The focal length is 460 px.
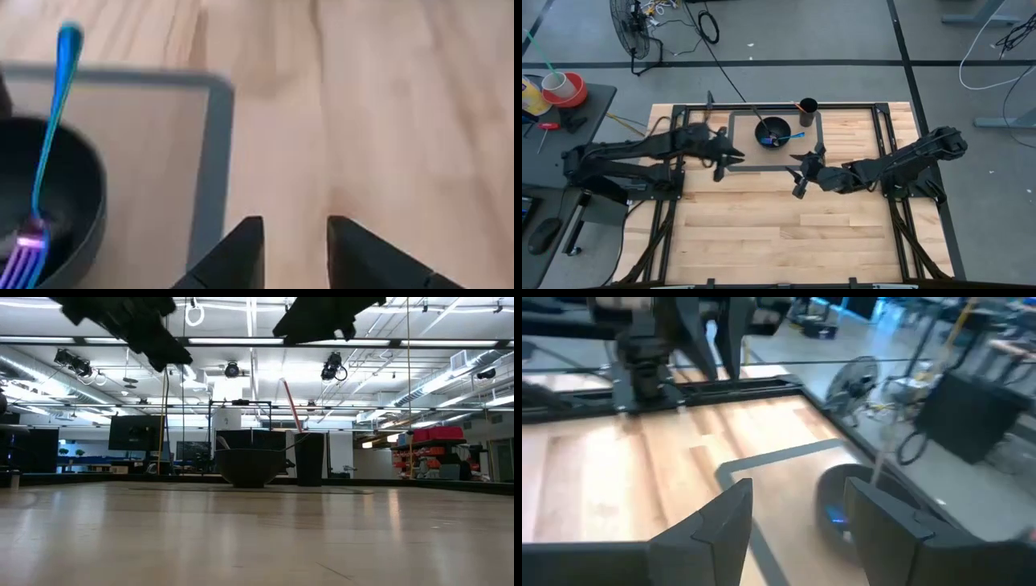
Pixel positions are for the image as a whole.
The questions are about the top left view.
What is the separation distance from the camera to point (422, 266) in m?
0.076

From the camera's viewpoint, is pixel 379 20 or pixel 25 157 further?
pixel 379 20

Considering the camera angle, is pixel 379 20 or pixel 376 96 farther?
pixel 379 20

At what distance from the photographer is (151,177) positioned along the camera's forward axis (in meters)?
0.380

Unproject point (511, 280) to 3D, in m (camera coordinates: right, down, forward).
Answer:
(0.191, 0.103, 0.336)

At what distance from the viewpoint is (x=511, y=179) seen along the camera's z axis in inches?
15.88

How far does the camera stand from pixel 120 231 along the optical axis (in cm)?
34.3

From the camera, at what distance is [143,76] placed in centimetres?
46.4

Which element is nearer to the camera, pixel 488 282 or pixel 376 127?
pixel 488 282

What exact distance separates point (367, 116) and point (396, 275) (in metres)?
0.386

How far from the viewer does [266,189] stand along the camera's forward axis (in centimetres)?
37.9

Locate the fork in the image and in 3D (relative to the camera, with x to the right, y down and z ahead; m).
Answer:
(31, 243), at (-0.155, 0.068, 0.309)

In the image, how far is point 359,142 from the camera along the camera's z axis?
1.384 feet

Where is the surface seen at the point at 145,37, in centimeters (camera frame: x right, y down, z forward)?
(-12.3, -11.8, 50.8)

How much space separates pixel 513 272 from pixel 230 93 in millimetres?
289

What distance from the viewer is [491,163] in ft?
1.357

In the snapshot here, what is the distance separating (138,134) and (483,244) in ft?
0.997

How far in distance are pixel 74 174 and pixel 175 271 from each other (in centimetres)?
9.9
